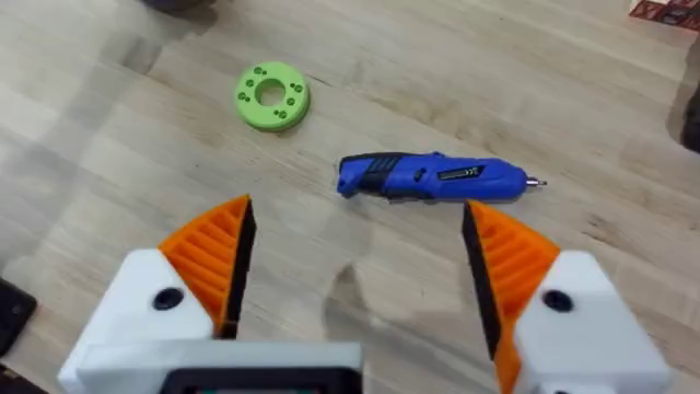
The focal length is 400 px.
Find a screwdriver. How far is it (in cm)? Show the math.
Position in the image: (432, 177)
Edge pixels: (338, 175), (536, 179)
Span in pixels = √((536 - 338)² + (179 - 175)²) = 198 px
Physical span ≈ 22.1 cm
Distance from the camera = focal length · physical span / span in pixels = 400 · 22.1 / 198 = 44.6 cm
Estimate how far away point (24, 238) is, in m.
0.470
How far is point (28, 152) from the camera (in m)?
0.498
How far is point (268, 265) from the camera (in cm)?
44.9
